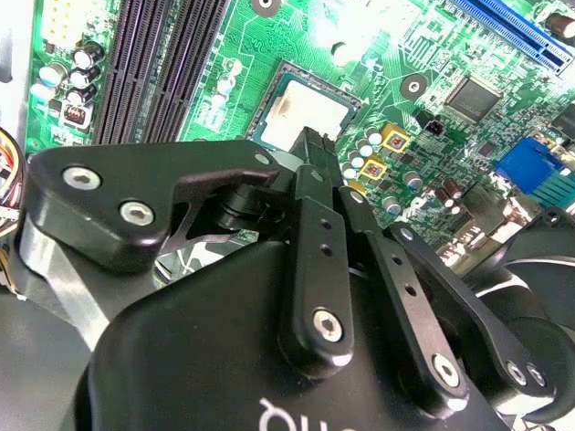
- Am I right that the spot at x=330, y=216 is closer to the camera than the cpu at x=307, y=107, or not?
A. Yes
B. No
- A.
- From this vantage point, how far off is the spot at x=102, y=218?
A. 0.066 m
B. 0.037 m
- A.
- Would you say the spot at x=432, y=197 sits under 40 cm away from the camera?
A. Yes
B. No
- A.
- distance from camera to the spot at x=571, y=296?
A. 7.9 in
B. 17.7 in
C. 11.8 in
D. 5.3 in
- D.
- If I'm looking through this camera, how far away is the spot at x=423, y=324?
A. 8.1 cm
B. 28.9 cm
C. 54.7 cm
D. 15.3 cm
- A.
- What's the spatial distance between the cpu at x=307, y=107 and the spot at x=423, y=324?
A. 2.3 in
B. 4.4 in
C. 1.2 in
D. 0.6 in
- B.
